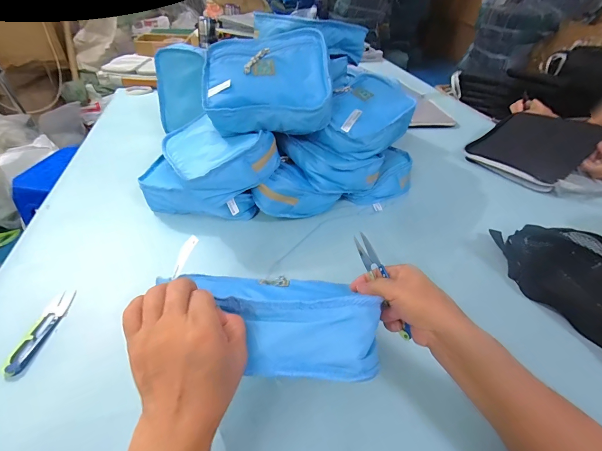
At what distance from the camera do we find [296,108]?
20.30 inches

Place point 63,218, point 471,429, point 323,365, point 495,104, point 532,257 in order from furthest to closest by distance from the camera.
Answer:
point 495,104 > point 63,218 > point 532,257 > point 471,429 > point 323,365

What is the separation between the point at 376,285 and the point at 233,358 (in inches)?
6.32

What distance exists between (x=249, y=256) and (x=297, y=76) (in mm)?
314

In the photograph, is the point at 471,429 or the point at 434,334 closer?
the point at 434,334

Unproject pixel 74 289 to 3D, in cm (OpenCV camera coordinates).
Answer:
(-33.6, 9.5, 46.3)

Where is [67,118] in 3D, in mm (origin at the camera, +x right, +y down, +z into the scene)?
(-1512, -694, 2020)

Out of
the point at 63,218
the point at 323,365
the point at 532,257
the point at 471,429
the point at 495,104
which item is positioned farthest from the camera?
the point at 495,104

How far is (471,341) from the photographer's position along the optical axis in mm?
281

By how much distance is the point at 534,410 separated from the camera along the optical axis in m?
0.265

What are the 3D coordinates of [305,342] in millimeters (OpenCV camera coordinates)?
(4, 100, 267)

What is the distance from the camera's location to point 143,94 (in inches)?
42.01

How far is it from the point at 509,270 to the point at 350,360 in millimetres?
397

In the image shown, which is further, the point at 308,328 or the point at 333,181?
the point at 333,181

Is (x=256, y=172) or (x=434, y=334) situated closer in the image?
(x=434, y=334)

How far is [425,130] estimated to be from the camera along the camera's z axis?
0.955 m

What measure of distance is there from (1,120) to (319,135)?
1756mm

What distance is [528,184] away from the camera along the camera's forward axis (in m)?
0.708

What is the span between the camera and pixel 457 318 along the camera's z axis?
287 mm

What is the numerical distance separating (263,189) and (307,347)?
0.336 meters

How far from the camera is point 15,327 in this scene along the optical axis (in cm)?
39.8

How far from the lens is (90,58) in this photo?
2180mm

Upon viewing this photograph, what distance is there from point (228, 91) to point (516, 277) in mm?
561
